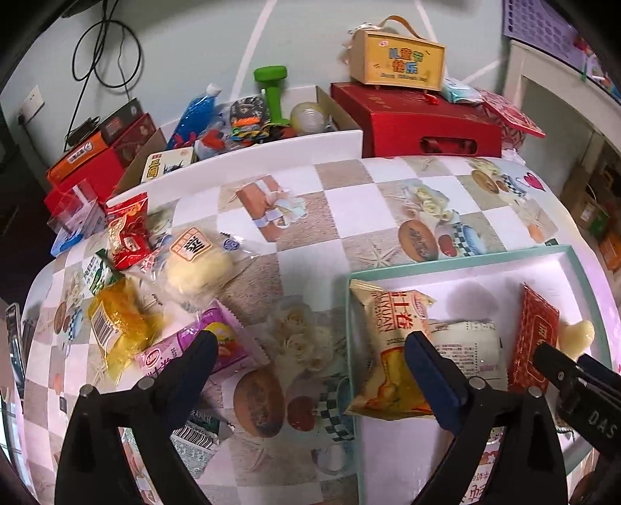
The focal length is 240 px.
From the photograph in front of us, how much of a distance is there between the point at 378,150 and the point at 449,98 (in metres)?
0.285

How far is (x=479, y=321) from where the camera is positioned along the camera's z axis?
0.164 metres

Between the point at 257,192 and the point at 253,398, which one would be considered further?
the point at 257,192

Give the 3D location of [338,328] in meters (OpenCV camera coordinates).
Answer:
(0.023, 0.049, 0.183)

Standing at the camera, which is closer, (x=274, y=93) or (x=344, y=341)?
(x=344, y=341)

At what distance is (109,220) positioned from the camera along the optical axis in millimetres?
202

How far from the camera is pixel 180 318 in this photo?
19.7 cm

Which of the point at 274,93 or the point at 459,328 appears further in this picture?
the point at 274,93

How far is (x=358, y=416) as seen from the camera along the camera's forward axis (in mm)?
133

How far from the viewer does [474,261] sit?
0.560 ft

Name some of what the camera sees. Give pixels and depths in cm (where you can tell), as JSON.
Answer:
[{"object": "wrapped bun", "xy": [193, 268], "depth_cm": 16.6}, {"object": "orange-yellow packet", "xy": [391, 349], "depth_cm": 12.5}, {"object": "red patterned packet", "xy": [531, 342]}, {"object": "purple packet", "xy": [224, 337], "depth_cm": 15.6}]

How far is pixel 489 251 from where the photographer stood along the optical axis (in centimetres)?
20.4

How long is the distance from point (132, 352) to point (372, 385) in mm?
190

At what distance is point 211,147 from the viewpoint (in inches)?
15.66

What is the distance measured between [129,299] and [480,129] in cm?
62.5

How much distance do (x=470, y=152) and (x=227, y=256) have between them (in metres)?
0.483

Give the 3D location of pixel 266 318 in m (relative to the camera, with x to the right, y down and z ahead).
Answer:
(-0.036, 0.043, 0.193)

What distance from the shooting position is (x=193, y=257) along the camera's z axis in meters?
0.166
